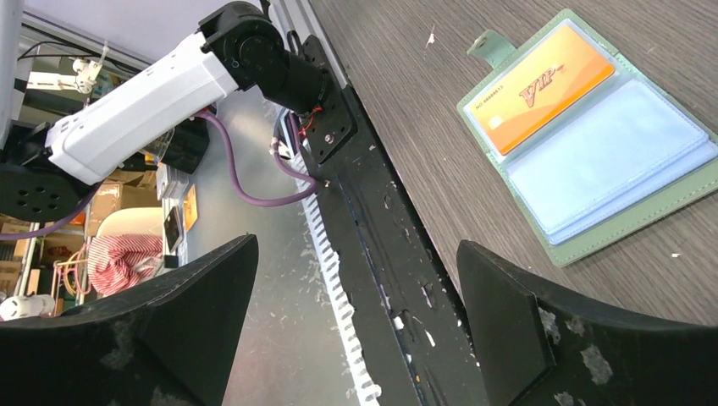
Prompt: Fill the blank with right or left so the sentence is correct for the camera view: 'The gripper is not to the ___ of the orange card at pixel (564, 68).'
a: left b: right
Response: b

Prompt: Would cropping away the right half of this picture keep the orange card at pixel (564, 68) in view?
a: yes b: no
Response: b

